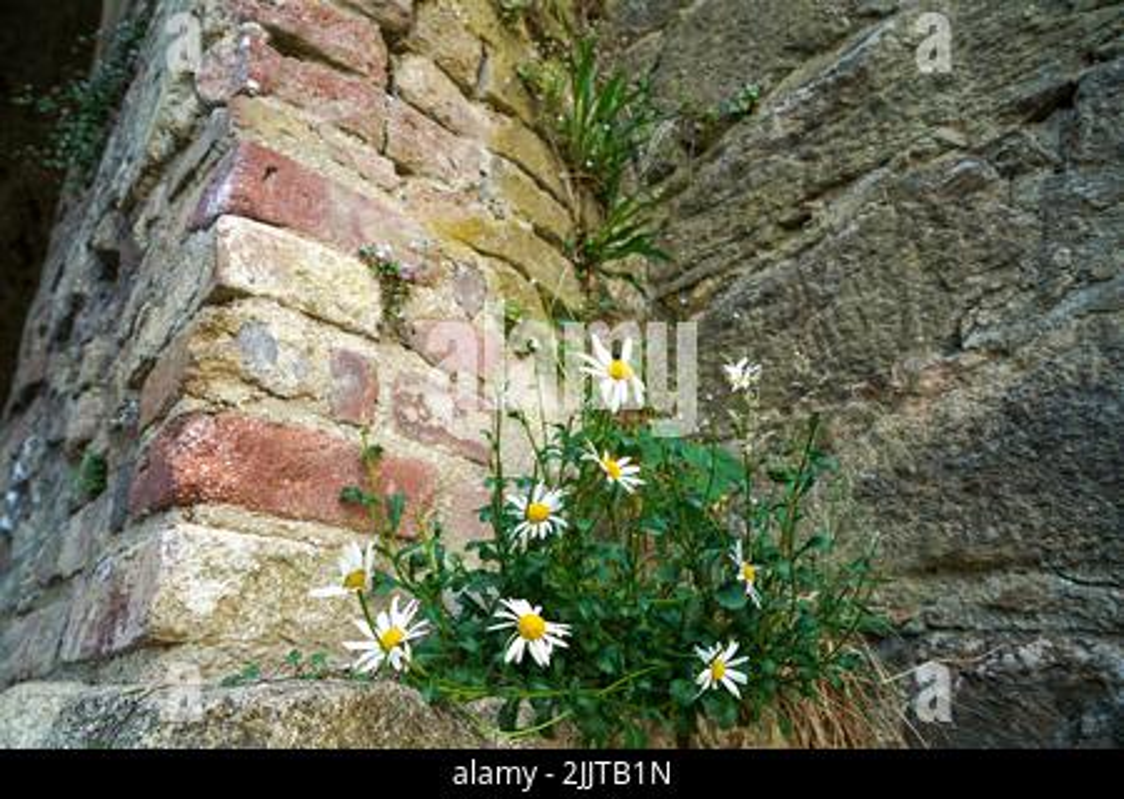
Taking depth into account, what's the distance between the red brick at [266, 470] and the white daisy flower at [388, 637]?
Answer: 16.8 centimeters.
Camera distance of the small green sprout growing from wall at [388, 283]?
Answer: 110.8 centimeters.
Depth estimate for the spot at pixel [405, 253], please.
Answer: 113.0 centimeters.
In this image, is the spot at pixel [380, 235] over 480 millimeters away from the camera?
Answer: Yes.
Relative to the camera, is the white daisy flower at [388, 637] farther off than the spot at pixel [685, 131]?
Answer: No.
